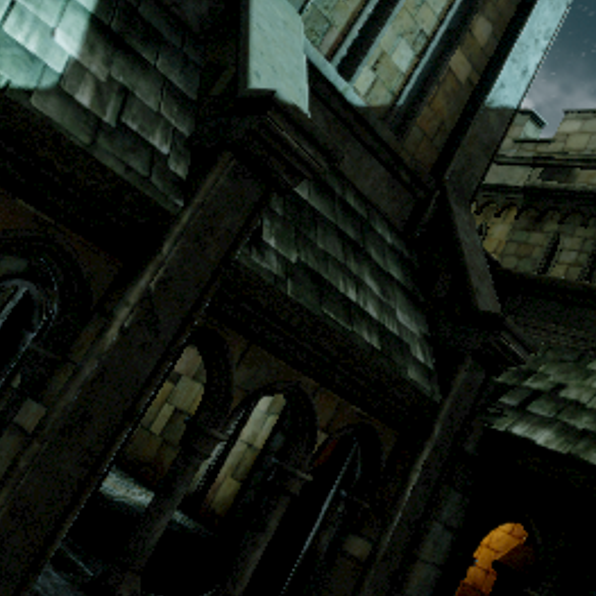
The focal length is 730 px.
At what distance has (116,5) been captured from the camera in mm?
5370

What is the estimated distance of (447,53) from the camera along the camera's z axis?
26.7 feet

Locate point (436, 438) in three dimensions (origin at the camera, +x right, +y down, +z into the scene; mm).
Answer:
(1313, 1276, 6770)

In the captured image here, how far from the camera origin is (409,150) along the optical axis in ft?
26.5

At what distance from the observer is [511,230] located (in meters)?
14.1

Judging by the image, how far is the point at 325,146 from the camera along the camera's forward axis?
16.3 ft

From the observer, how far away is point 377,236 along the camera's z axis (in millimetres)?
7338

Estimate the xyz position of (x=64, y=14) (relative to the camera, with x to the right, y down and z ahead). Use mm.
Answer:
(-1423, -1816, 4847)

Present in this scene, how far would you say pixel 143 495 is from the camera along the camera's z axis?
1446 cm

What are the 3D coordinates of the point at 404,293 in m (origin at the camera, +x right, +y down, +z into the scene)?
(1.10, -0.07, 7.29)

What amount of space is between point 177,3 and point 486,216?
997cm

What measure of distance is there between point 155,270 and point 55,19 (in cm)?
167

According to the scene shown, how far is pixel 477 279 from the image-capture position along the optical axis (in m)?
7.29

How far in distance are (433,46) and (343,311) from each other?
372cm

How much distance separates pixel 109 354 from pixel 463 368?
337 cm

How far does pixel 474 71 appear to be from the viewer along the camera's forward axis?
8.52 m
